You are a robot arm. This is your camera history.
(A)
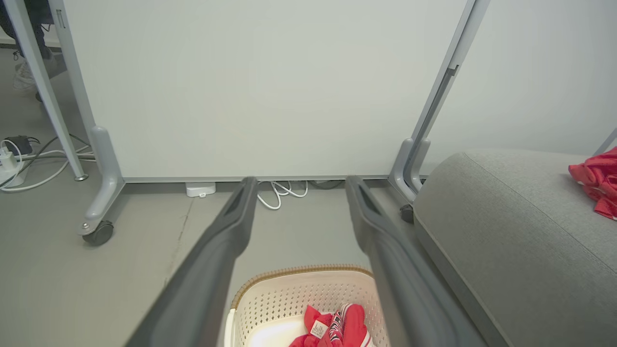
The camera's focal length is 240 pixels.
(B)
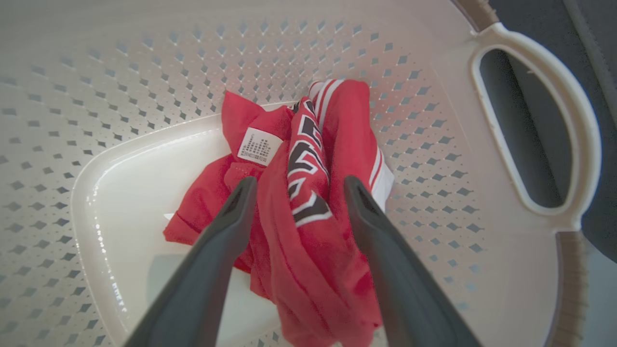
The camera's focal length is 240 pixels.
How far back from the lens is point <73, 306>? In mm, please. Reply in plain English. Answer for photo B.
The camera sees point <73, 306> at a depth of 148 millimetres.
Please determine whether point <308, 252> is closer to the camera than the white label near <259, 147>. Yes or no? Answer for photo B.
Yes
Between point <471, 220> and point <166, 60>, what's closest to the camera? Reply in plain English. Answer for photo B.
Between point <471, 220> and point <166, 60>, the one that comes first in depth is point <166, 60>.
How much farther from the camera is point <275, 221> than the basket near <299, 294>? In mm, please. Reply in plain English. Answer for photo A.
Along the depth axis, point <275, 221> lies beyond the basket near <299, 294> by 274 millimetres.
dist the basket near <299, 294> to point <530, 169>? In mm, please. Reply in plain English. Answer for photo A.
As the crow flies, the basket near <299, 294> to point <530, 169> is 566 millimetres.
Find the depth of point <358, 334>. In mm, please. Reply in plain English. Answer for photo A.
Point <358, 334> has a depth from the camera of 420 millimetres.
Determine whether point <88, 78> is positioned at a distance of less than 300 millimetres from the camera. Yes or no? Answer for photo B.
Yes
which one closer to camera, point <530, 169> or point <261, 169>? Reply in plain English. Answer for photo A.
Weighing point <530, 169> against point <261, 169> for camera distance, the nearer is point <530, 169>.
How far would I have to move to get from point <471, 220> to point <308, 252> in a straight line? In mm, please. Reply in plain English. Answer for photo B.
Between point <471, 220> and point <308, 252>, the distance is 123 millimetres.
